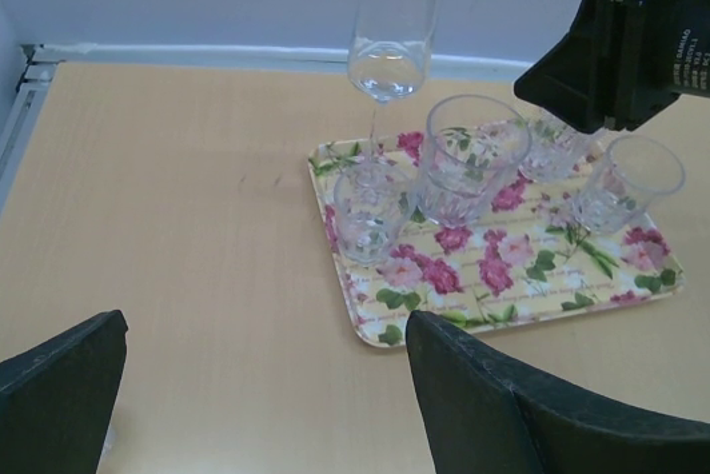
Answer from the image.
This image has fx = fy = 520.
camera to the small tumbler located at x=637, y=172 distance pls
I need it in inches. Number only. 17.8
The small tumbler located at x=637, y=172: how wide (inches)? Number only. 2.3
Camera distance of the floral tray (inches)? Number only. 17.9
